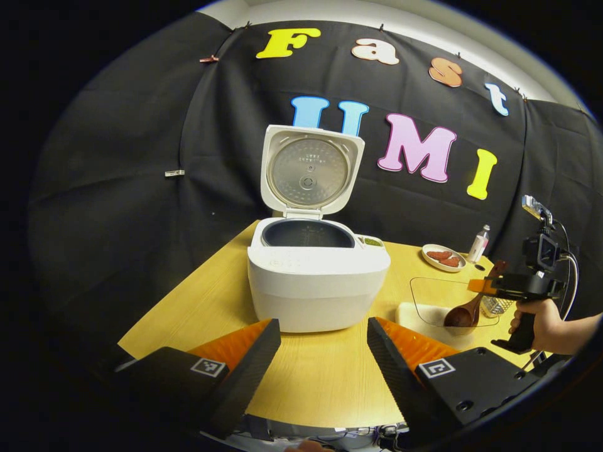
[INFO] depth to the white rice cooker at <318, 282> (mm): 259
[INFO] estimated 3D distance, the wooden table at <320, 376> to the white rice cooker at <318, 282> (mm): 187
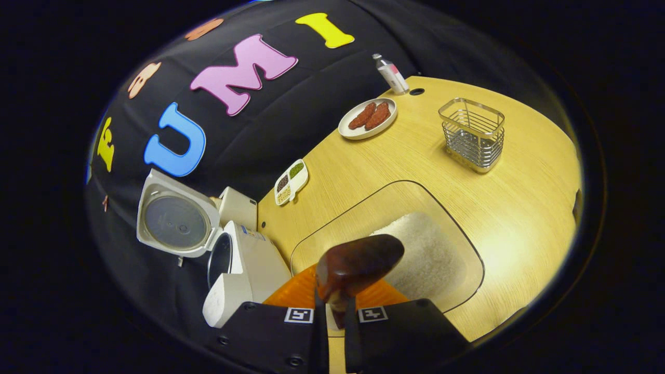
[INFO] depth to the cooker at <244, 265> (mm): 231
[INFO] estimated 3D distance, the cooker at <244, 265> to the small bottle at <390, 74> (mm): 681
